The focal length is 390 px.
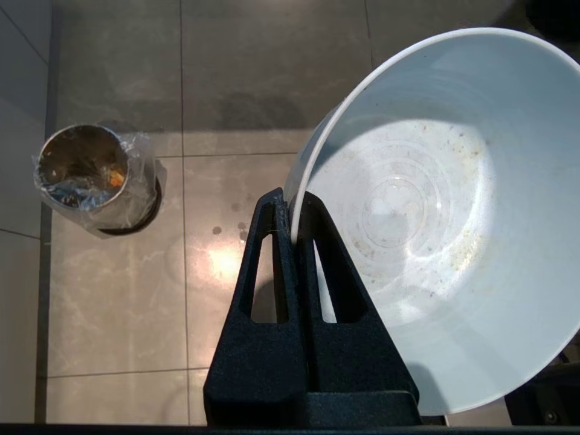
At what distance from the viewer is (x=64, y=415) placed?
0.96m

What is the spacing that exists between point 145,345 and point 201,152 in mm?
563

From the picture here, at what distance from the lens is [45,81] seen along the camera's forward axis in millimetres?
990

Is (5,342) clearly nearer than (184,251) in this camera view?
Yes

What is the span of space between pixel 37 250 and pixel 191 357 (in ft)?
1.58

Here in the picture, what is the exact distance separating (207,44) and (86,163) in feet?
1.77

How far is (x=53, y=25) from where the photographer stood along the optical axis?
111.0cm

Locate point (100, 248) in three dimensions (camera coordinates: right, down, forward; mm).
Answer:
(-526, 86, 1042)

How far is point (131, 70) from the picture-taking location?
1129 mm

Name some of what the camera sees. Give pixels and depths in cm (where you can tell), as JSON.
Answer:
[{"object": "dish", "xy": [466, 211]}, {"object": "trash bin", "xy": [88, 174], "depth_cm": 90.5}]

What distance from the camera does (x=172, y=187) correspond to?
1.10 metres

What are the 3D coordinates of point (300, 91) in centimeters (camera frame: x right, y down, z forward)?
(2.9, -38.4, 120.6)

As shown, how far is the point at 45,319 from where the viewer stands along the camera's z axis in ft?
3.26

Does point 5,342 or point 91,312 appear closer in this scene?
point 5,342

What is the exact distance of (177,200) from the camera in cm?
109.7

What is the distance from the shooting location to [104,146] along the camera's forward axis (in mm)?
861

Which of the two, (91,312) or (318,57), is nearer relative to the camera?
(91,312)

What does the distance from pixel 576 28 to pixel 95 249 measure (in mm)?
1370
